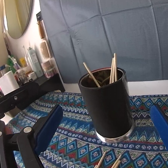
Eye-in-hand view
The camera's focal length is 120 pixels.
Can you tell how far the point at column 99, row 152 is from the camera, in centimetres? Approximately 24.9 centimetres.
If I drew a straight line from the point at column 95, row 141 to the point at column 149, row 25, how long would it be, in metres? 0.421 metres or so.
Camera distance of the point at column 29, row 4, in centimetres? 58.6 centimetres, roughly.
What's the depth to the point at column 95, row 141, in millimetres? It's about 289 millimetres away.
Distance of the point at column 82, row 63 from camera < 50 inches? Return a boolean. true
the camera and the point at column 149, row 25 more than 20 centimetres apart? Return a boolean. true
